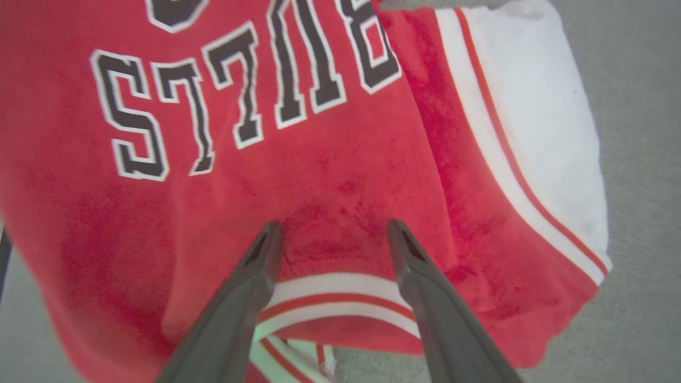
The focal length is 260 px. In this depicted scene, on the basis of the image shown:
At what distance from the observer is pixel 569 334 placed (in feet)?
0.493

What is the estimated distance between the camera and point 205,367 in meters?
0.056

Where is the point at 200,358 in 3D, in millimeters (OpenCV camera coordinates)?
(-31, 35, 57)

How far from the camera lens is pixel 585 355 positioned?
15.0cm

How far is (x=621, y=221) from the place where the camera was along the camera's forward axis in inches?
6.31

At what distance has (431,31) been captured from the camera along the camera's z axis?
5.41 inches

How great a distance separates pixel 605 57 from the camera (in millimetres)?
184

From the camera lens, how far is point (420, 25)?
0.457ft

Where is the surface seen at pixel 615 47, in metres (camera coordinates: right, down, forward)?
(0.214, -0.122, 0.187)

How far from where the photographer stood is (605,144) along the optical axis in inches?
6.64

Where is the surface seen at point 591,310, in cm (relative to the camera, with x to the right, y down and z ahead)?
(15.4, 6.6, 15.2)

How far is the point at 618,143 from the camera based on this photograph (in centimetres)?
16.9
